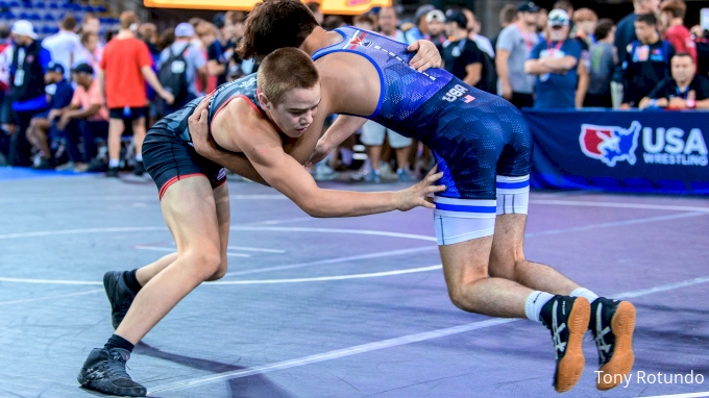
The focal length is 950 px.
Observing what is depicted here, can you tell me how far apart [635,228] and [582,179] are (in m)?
2.72

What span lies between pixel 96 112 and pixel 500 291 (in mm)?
10975

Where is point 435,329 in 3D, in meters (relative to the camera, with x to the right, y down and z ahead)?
(0.38, 0.61, 4.46)

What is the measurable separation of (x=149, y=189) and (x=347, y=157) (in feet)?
9.06

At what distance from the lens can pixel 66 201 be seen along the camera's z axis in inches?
399

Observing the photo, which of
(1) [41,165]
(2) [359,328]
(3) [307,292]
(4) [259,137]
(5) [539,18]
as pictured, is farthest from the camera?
(1) [41,165]

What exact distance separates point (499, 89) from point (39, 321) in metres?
7.36

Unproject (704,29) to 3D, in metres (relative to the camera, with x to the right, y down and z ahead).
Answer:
(4.06, -1.97, 11.07)

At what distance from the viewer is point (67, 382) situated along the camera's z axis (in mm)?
3744

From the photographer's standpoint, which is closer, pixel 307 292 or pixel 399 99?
pixel 399 99

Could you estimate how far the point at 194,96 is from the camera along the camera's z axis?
12773 mm

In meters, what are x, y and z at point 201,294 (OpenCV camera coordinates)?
(-0.87, 0.54, 5.42)

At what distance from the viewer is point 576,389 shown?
11.5ft

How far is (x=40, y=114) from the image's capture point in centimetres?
1458

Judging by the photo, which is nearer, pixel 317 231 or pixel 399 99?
pixel 399 99

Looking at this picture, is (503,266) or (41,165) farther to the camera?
(41,165)

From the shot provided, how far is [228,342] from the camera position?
432 cm

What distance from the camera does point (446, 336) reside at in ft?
14.2

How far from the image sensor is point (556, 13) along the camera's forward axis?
9.95 meters

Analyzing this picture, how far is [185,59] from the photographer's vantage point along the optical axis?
1247 centimetres

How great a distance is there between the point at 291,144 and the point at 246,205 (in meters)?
5.87

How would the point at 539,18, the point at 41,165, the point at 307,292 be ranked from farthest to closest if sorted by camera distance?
the point at 41,165, the point at 539,18, the point at 307,292

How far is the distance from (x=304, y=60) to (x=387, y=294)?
84.5 inches
